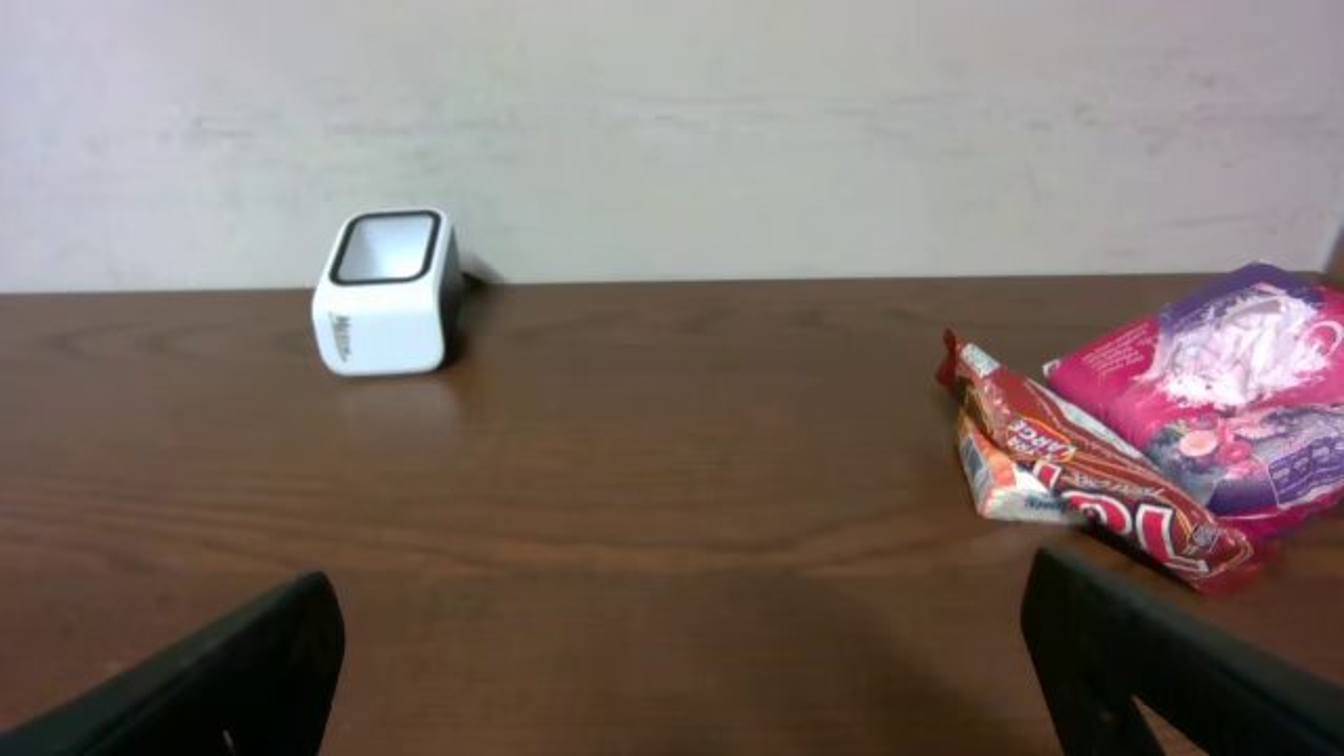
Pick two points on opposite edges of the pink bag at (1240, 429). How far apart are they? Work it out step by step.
Real size ≈ 12.6 cm
Opposite edges: (1178, 304), (1289, 525)
Size in pixels = √((1289 − 1178)² + (525 − 304)²) = 247 px
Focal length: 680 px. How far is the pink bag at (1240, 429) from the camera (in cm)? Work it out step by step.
Distance from the camera = focal length × real size ÷ size in pixels = 680 × 12.6 ÷ 247 = 34.7 cm
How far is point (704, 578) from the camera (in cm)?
32.0
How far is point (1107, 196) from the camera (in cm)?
56.4
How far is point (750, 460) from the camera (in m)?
0.39
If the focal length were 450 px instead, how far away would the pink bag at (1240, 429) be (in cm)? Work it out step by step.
Distance from the camera = focal length × real size ÷ size in pixels = 450 × 12.6 ÷ 247 = 23.0 cm
